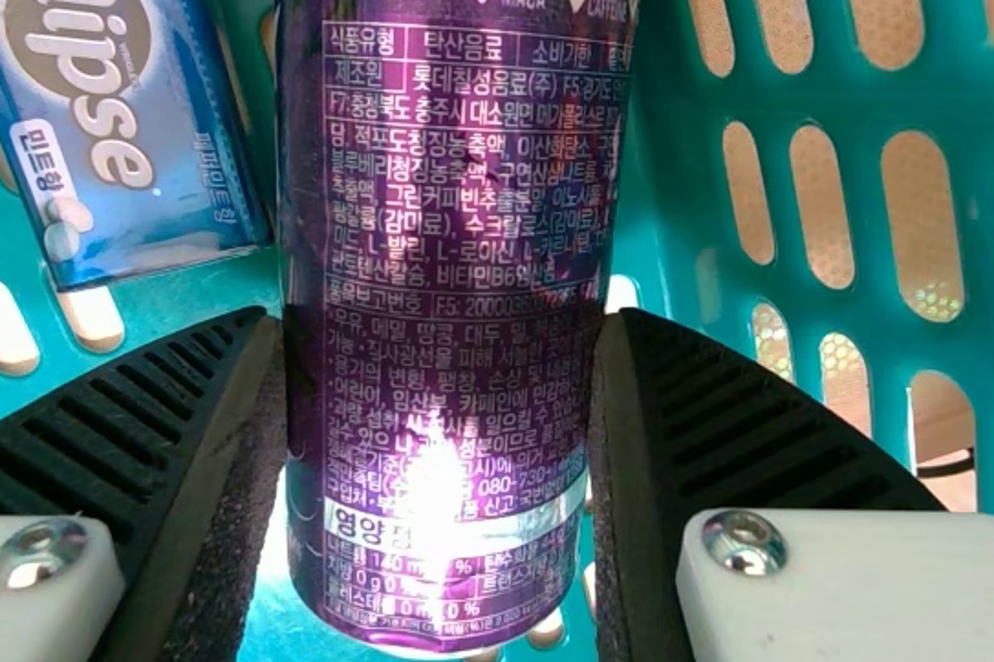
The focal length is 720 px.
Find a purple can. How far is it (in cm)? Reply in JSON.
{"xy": [453, 187], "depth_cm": 9.1}
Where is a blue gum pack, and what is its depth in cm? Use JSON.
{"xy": [96, 50], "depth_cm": 11.6}
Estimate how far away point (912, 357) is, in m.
0.104
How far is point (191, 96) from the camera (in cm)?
12.0
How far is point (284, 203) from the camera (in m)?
0.105
